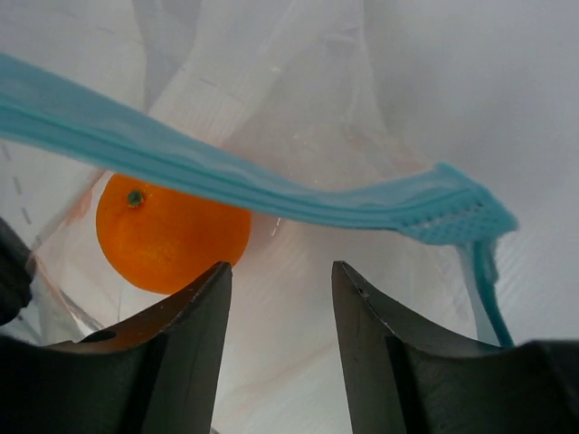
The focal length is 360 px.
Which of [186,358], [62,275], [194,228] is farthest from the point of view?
[62,275]

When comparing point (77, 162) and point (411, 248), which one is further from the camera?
point (77, 162)

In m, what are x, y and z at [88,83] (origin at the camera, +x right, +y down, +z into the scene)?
(-0.141, -0.096, 0.247)

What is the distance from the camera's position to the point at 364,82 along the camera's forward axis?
19.4 centimetres

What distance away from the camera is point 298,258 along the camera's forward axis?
0.21 meters

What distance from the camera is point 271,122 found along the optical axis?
21.1 cm

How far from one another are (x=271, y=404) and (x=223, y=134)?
177 millimetres

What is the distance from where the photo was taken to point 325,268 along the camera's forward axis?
0.692 ft

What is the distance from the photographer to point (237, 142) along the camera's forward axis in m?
0.22

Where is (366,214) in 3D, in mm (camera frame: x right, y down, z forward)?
(43, -3, 199)

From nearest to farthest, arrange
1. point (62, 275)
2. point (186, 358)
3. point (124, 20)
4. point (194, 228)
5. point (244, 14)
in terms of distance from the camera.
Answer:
1. point (186, 358)
2. point (194, 228)
3. point (244, 14)
4. point (124, 20)
5. point (62, 275)

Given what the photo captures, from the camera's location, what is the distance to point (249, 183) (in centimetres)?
21.4

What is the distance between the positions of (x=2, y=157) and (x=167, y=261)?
0.23m

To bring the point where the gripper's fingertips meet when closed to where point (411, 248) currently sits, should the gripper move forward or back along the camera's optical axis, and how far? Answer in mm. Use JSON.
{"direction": "forward", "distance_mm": 46}

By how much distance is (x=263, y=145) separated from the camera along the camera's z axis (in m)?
0.21

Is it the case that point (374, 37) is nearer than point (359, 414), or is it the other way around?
point (359, 414)

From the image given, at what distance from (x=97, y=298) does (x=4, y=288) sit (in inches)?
9.74

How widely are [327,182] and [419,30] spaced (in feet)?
0.30

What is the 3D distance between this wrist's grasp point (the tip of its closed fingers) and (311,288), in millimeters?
71

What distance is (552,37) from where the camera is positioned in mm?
167

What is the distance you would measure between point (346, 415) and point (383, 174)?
14.8 cm

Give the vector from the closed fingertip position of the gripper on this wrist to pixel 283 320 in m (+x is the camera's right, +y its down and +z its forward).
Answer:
(0.000, 0.043, 0.073)

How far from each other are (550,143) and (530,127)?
1.2 centimetres

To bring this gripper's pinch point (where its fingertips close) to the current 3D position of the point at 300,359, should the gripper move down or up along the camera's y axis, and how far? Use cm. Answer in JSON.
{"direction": "down", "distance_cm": 6.7}

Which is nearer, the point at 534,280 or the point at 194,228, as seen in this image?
the point at 194,228

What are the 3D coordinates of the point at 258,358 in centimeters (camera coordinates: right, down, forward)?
(-2.0, 9.0, 23.0)

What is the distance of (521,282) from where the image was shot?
18.1 centimetres
